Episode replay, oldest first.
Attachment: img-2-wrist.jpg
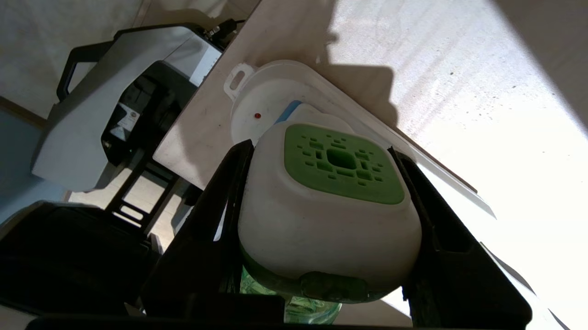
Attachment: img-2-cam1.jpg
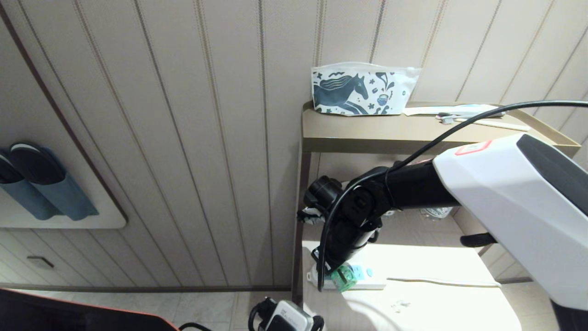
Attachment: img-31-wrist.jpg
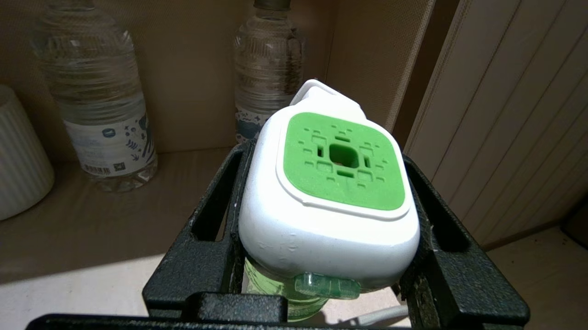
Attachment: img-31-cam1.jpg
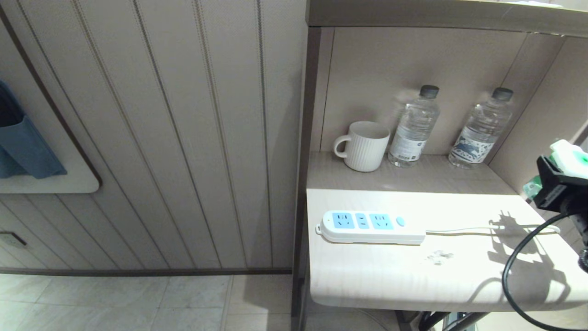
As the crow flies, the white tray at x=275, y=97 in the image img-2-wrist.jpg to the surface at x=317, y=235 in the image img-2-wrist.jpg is 95 mm.
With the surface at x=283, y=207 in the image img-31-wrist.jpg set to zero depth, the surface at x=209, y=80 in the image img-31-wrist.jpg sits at 248 mm.
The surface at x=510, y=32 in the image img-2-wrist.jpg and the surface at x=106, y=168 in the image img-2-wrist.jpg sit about 930 mm from each other.
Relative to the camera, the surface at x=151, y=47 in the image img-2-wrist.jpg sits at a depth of 636 mm.
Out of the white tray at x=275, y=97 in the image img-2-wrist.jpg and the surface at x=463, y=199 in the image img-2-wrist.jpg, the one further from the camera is the surface at x=463, y=199 in the image img-2-wrist.jpg.
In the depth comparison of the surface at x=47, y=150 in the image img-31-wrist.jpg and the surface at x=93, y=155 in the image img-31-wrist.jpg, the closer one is the surface at x=93, y=155 in the image img-31-wrist.jpg.
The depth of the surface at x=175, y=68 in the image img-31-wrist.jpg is 299 mm.
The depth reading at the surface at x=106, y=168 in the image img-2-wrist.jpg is 822 mm.
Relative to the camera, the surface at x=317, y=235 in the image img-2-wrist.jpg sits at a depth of 73 mm.
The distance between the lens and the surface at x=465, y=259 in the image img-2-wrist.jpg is 73 mm.
